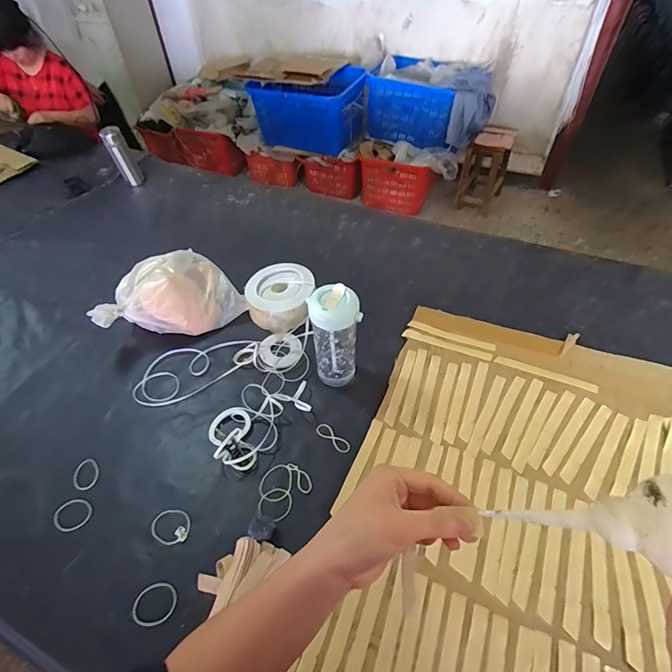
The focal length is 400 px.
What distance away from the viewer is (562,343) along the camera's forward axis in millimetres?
837

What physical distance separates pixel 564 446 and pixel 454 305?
14.95 inches

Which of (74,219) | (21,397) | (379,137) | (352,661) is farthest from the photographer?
(379,137)

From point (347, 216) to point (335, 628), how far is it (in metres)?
0.997

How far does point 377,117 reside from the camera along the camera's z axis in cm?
227.1

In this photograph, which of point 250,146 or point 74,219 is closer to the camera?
point 74,219

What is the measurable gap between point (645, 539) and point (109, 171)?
166.8cm

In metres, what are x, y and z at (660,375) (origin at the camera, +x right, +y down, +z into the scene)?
(0.626, 0.076, 0.766)

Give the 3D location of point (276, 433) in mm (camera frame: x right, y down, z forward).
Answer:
(-107, 177, 720)

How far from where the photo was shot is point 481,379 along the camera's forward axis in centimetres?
78.5

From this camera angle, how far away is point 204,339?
0.891 m

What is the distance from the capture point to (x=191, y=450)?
0.701 m

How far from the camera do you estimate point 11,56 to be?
68.95 inches

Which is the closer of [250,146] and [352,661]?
[352,661]

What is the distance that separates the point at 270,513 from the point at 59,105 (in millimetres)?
2236

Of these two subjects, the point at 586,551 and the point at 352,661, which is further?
the point at 586,551

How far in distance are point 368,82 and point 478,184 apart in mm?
899

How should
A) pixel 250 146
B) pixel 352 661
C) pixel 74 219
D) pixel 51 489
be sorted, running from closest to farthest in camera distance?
pixel 352 661 < pixel 51 489 < pixel 74 219 < pixel 250 146

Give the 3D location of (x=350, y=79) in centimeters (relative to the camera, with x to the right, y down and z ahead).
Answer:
(8.2, -142.4, 220.3)

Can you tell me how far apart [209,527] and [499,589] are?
433mm

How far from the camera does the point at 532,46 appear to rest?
2.098 meters

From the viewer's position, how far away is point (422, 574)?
56.7cm

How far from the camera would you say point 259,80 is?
2350 mm
